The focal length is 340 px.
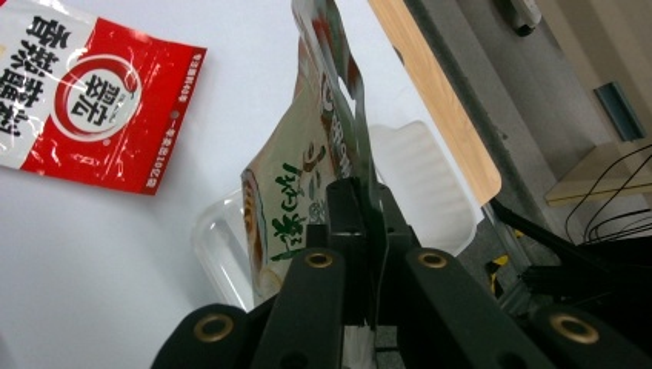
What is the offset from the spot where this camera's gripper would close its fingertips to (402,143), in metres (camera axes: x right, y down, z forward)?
(0.072, -0.049, 0.239)

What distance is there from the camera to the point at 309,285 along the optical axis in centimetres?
6.3

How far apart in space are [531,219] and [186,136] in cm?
146.8

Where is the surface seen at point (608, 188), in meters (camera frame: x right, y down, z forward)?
(1.048, 0.016, 1.228)

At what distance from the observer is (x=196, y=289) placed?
292 mm

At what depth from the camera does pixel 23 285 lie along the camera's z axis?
0.25 m

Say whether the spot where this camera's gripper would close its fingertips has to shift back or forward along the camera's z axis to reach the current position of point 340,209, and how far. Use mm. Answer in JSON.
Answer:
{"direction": "back", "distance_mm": 22}

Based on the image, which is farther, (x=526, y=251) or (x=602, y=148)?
(x=602, y=148)

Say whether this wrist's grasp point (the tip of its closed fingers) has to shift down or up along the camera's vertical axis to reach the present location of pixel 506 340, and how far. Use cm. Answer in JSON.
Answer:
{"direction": "down", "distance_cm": 1.6}

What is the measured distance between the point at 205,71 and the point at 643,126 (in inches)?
54.82

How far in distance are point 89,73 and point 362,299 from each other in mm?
329

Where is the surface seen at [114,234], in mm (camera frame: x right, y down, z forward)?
(-175, 42, 276)

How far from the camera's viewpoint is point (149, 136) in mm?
290

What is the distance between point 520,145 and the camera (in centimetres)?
145.8

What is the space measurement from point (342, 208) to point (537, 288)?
1.45 m

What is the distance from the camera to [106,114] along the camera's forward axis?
28.8cm

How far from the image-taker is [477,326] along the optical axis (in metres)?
0.05

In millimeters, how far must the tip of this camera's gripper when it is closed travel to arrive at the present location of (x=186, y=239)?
232

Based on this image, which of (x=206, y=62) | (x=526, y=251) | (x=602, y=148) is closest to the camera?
(x=206, y=62)

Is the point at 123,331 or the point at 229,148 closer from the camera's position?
the point at 123,331

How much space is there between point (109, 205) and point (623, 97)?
1462 millimetres

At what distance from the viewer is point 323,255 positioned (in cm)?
7.2

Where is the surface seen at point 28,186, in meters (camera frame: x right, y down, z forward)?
(-0.233, 0.002, 0.260)

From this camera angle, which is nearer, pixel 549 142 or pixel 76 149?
pixel 76 149

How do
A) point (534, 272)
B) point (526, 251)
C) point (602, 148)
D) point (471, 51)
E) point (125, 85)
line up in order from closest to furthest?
point (125, 85) < point (534, 272) < point (526, 251) < point (471, 51) < point (602, 148)

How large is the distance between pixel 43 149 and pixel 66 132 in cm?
2.1

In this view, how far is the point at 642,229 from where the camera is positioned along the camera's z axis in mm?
1328
